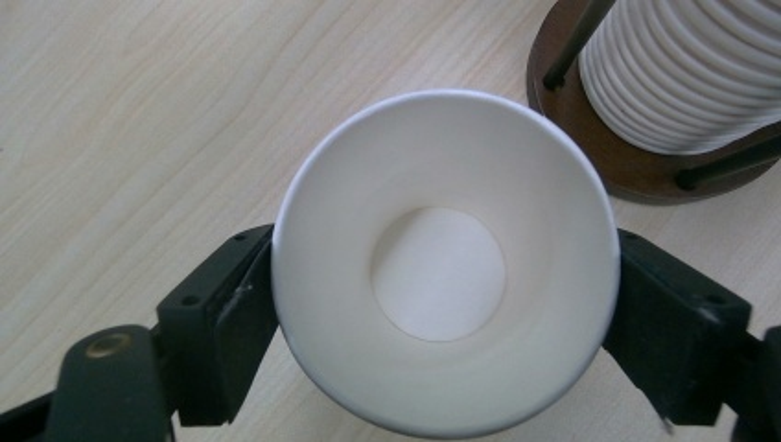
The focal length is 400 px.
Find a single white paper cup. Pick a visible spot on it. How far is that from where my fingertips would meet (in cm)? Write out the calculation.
Where the fingertips would meet: at (424, 247), depth ≈ 11.4 cm
Single white paper cup: at (442, 267), depth ≈ 11.5 cm
Ahead = object depth − fingertip depth = 11.5 − 11.4 = 0.1 cm
Right of the fingertips ≈ 0.5 cm
Down from the fingertips ≈ 0.6 cm
Total distance = √(ahead² + right² + down²) = √(0.1² + 0.5² + 0.6²) = 0.8 cm
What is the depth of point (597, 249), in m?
0.08
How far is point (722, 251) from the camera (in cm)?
16.1
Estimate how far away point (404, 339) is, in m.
0.10
